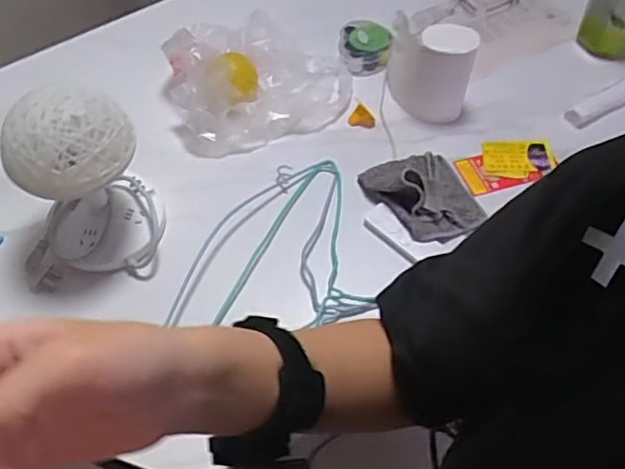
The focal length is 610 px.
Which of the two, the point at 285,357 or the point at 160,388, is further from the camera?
the point at 285,357

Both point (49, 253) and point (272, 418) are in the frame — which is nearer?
point (272, 418)

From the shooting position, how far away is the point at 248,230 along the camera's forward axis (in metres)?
0.858

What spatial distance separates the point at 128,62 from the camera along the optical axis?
1066 millimetres

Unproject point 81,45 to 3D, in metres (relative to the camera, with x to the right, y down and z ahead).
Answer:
(-0.397, -0.324, 1.041)

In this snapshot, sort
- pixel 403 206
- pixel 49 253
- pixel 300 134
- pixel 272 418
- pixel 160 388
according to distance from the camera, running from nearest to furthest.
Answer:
pixel 160 388 < pixel 272 418 < pixel 49 253 < pixel 403 206 < pixel 300 134

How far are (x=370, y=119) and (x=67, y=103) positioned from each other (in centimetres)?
47.9

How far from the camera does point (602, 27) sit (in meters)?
1.103

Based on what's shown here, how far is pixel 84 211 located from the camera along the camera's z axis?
0.751 m

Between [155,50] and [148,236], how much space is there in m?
0.449

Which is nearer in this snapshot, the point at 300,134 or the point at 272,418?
the point at 272,418

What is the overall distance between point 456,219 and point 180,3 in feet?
2.225

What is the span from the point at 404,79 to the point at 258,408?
79.9cm

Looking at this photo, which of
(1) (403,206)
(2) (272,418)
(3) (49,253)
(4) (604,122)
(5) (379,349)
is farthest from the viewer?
(4) (604,122)

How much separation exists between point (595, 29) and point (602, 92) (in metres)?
0.127

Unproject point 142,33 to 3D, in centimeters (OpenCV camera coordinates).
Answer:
(-29.7, -35.2, 106.1)

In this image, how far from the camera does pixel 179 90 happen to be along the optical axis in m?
0.866

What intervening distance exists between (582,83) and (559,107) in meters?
0.074

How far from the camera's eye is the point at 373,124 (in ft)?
3.133

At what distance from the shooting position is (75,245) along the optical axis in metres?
0.742

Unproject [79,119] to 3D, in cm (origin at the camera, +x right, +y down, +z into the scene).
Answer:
(-23.7, -11.7, 61.6)

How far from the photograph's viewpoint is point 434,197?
82.8 cm

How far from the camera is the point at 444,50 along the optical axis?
92.5 centimetres
